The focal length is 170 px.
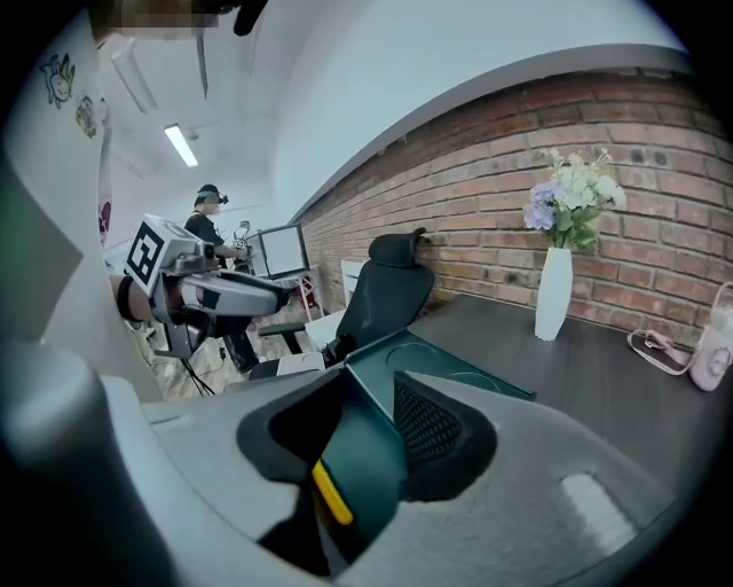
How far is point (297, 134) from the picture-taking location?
47.95 inches

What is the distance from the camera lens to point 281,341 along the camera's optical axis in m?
1.758

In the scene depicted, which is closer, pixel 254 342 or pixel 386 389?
pixel 386 389

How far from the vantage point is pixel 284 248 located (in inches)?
54.62

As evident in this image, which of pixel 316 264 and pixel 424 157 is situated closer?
pixel 424 157

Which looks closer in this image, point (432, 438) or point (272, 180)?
point (432, 438)

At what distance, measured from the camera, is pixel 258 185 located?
2744mm

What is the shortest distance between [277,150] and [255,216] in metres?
1.380

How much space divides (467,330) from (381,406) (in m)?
0.324

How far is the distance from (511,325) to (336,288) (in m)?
1.488

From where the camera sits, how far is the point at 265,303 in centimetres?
16.1

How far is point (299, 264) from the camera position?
144.1 centimetres

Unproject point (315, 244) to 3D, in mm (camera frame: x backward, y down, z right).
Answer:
(-1891, -445, -577)

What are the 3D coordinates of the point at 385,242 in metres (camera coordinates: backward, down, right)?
(-0.737, -0.181, 0.081)

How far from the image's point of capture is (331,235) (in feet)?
4.841

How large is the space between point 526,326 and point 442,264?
38.0 cm

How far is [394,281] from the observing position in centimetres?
66.4
